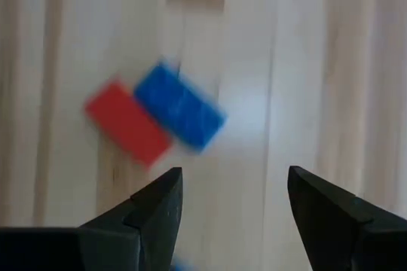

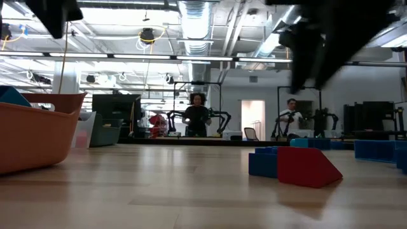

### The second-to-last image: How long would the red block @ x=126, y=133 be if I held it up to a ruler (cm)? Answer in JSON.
{"estimate_cm": 6.1}

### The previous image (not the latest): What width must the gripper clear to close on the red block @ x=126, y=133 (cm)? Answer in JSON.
{"estimate_cm": 3.1}

